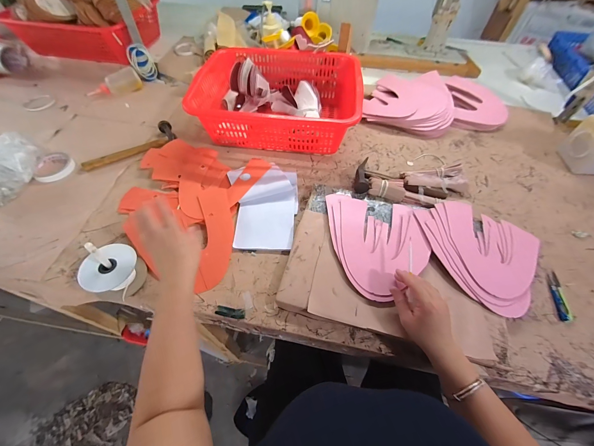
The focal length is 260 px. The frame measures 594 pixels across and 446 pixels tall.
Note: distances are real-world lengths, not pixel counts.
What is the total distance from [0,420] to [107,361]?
313 mm

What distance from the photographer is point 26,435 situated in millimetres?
872

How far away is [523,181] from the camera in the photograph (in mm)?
658

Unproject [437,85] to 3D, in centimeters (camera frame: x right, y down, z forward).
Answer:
(42.8, -41.8, 78.0)

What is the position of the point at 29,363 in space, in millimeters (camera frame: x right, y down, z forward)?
(-1044, 549, 1000)

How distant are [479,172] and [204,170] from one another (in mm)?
712

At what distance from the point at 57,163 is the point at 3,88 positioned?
1.546 feet

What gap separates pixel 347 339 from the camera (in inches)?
17.48

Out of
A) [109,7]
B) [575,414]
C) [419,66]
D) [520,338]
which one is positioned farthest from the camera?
[419,66]

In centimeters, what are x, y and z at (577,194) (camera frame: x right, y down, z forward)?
(69.9, -7.2, 64.0)

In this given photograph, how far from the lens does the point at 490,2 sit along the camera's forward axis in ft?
5.441

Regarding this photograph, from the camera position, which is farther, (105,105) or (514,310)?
(105,105)

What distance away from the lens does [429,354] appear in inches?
15.48

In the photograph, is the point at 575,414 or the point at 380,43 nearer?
the point at 575,414

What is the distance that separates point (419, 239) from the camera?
520 millimetres

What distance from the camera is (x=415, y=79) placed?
2.652ft

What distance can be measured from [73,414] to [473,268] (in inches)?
53.16

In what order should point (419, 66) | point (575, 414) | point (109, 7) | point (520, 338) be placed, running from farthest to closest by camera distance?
1. point (419, 66)
2. point (109, 7)
3. point (575, 414)
4. point (520, 338)

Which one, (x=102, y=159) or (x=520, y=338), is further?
(x=102, y=159)

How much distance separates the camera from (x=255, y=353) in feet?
3.181

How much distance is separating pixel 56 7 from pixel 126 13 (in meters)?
0.226

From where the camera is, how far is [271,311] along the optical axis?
18.40 inches

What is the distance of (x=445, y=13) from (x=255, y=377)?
147.5 centimetres
